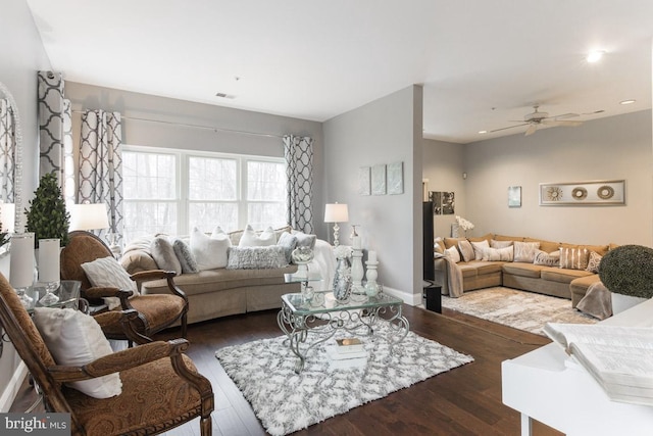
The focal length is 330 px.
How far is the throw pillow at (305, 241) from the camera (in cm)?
426.2
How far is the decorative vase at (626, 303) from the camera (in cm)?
206.6
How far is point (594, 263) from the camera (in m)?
4.94
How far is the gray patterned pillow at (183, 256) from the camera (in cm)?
355.3
